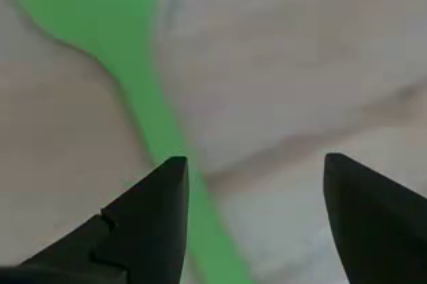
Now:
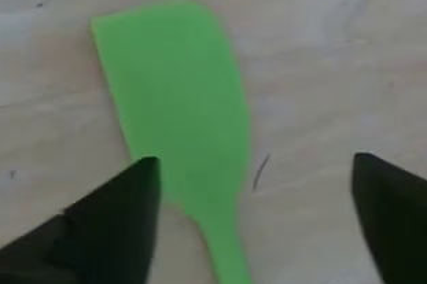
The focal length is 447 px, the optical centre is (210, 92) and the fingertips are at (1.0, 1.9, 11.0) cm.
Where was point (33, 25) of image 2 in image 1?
out of view
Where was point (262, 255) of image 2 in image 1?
[185, 101]
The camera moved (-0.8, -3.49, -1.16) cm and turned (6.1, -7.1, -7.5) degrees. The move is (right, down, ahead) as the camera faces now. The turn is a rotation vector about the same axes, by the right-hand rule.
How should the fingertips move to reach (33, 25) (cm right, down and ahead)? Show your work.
In image 1: out of view, so can't triangulate
Depth ≈ 11.4 cm
Right of the camera = (x - centre x) * depth / focal length = (33 - 210) * 11.4 / 447 = -4.5 cm
Down from the camera = (y - centre y) * depth / focal length = (25 - 92) * 11.4 / 447 = -1.7 cm
From the fingertips = (right, down, depth) - fingertips = (-4.5, -1.7, 11.4) - (1.0, 1.9, 11.0) = (-5.5, -3.6, 0.4) cm
If I closed now, would that point be between the fingertips? no
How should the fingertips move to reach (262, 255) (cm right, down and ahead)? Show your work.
In image 1: (185, 101)
Lens distortion: small
With the camera's turn undone = (185, 101) rotated by (-6.1, 7.1, 7.5) degrees = (236, 149)
Parallax in y = 149 - 255 = -106 px
Pixels from centre = 149 - 92 = 57 px
Depth = (focal length * move down - pixels from centre * move ahead) / parallax = (447 * (-3.49) - 57 * (-1.16)) / (-106) = (-1560.03 - (-66.12)) / (-106) = -1493.91 / (-106) = 14.1 cm
Right of the camera = (x - centre x) * depth / focal length = (262 - 210) * 14.1 / 447 = 1.6 cm
Down from the camera = (y - centre y) * depth / focal length = (255 - 92) * 14.1 / 447 = 5.1 cm
From the fingertips = (right, down, depth) - fingertips = (1.6, 5.1, 14.1) - (1.0, 1.9, 11.0) = (0.6, 3.2, 3.1) cm
If I closed now, would that point be between the fingertips? no
